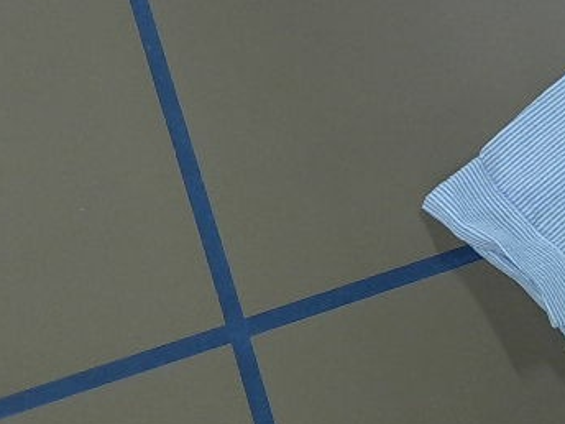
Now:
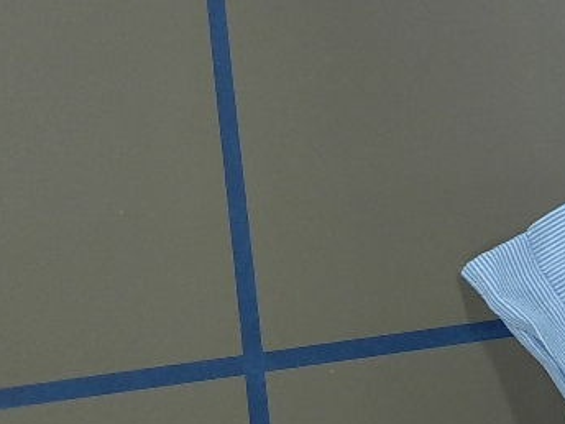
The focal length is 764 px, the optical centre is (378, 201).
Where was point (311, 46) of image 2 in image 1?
[236, 13]
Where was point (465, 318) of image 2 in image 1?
[434, 249]
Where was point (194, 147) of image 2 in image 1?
[140, 133]
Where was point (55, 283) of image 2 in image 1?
[30, 290]
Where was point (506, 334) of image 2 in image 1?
[476, 257]
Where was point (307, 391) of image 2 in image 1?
[294, 347]
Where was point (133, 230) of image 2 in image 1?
[97, 225]
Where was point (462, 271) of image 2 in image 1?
[423, 205]
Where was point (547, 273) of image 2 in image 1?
[505, 191]
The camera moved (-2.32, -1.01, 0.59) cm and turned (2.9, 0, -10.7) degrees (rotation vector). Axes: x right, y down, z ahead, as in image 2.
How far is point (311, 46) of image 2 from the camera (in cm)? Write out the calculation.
In image 1: (236, 13)
Lens distortion: small
With the camera's turn undone = (236, 13) rotated by (-2.9, 0, 10.7) degrees = (271, 31)
Shift in x = 271 - 311 = -40 px
Pixels from centre = 271 - 378 = -107 px
Depth = (focal length · move right - pixels from centre · move ahead) / shift = (764 · (-2.32) - (-107) · 0.59) / (-40) = (-1772.48 - (-63.13)) / (-40) = -1709.35 / (-40) = 42.7 cm
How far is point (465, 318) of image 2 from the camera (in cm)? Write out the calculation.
In image 1: (434, 249)
Lens distortion: small
With the camera's turn undone = (434, 249) rotated by (-2.9, 0, 10.7) degrees = (421, 297)
Shift in x = 421 - 465 = -44 px
Pixels from centre = 421 - 378 = 43 px
Depth = (focal length · move right - pixels from centre · move ahead) / shift = (764 · (-2.32) - 43 · 0.59) / (-44) = (-1772.48 - 25.37) / (-44) = -1797.85 / (-44) = 40.9 cm
